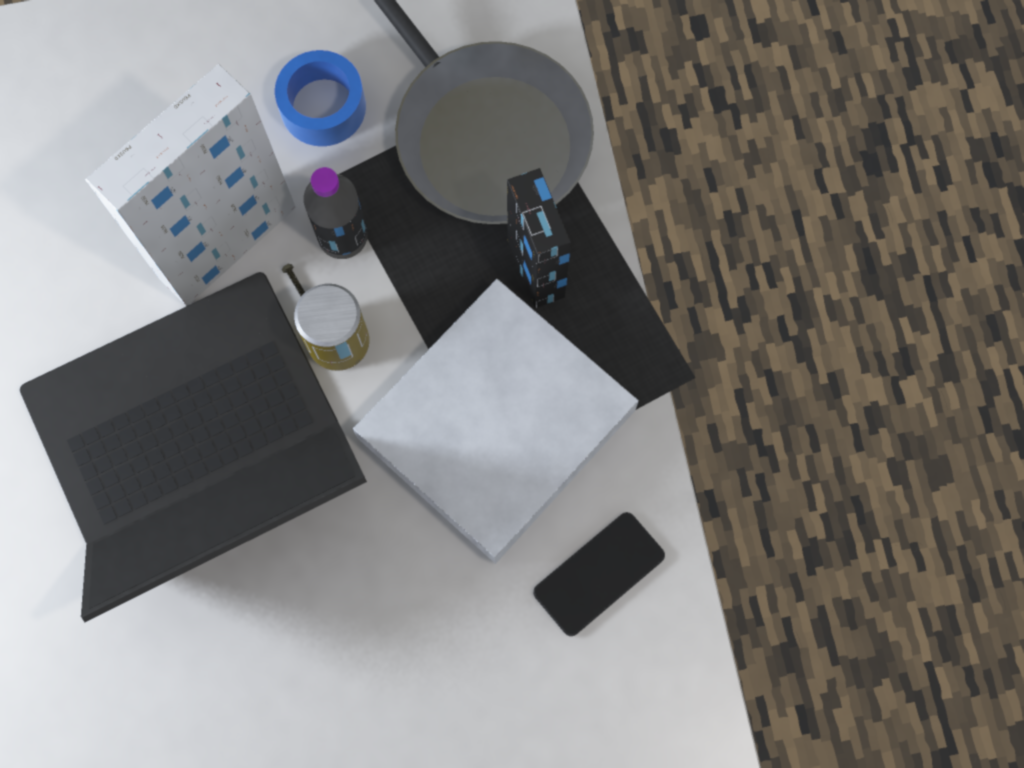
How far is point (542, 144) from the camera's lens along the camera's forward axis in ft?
5.675

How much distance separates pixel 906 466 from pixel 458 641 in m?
1.189

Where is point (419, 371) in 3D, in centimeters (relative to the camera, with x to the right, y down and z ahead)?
(-10.6, -1.4, 160.6)

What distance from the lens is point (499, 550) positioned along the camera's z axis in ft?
5.094

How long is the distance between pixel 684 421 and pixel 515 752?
1.060 m

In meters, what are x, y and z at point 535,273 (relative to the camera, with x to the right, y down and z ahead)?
(0.026, -0.123, 1.565)

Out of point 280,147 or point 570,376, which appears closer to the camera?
point 570,376

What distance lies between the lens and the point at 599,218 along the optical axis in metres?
1.709

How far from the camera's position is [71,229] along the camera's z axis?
5.603 ft

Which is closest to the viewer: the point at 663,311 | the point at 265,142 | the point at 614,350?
the point at 265,142

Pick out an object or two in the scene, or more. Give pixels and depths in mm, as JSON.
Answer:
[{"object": "pan", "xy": [488, 123], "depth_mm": 1737}]

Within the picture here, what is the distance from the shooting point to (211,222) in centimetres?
156.6

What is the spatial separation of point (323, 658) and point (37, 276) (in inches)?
22.84

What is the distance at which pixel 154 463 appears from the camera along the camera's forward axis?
5.313 ft

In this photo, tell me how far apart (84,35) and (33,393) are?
47.2cm

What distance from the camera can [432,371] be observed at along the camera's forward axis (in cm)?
160.6

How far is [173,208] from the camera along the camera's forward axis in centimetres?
147.3

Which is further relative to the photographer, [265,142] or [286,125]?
[286,125]
